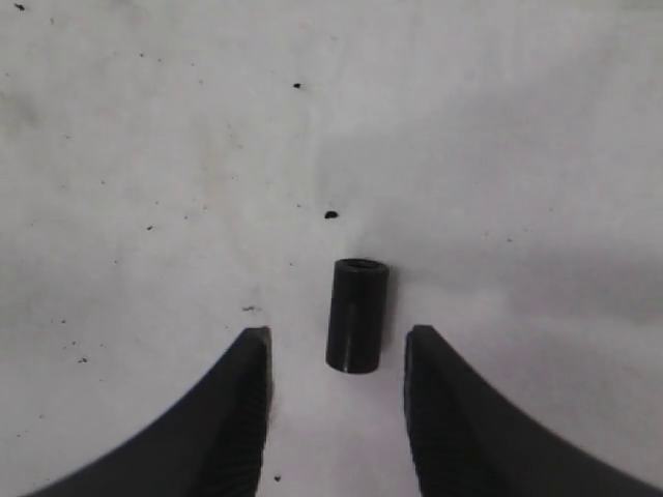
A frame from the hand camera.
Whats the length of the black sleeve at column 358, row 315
3.7 centimetres.

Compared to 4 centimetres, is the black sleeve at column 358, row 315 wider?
No.

